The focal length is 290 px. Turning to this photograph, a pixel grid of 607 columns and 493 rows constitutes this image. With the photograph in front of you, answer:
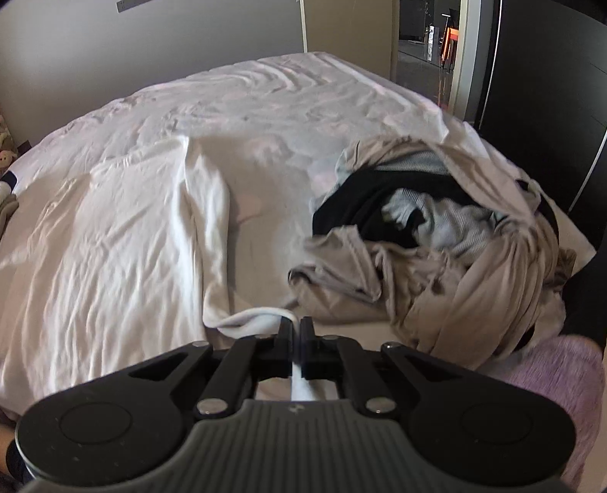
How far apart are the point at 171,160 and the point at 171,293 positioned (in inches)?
13.14

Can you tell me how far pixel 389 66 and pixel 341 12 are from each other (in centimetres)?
65.4

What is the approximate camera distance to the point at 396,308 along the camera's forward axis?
27.5 centimetres

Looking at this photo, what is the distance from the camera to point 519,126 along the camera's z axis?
3.681 feet

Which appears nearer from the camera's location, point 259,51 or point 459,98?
point 459,98

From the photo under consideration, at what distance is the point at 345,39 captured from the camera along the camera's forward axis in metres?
1.617

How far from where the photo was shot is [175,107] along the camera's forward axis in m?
0.752

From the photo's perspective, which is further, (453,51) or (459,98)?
(453,51)

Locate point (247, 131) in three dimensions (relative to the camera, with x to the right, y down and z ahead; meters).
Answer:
(-0.117, -0.243, 0.567)

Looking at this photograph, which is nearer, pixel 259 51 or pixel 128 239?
pixel 128 239

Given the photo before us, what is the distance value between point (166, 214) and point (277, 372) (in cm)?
39.5

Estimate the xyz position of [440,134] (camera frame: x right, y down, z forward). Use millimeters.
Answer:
(296, -244, 539)

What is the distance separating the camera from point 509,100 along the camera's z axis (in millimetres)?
1116

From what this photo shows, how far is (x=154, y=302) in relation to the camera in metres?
0.306

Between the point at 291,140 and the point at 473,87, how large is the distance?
4.864 feet

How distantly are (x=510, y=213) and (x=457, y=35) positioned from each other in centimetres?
327.4

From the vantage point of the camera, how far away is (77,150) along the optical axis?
67.3cm

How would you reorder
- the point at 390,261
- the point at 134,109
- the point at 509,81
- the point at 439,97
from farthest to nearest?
the point at 439,97 → the point at 509,81 → the point at 134,109 → the point at 390,261

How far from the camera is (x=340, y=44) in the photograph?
164.2 cm

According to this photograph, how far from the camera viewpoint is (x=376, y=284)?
0.889 ft

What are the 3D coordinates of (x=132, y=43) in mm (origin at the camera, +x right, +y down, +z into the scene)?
(-1108, -1350, 1280)

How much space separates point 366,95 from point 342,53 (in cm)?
139.9

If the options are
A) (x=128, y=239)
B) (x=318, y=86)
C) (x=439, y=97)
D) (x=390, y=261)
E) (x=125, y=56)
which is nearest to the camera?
(x=390, y=261)
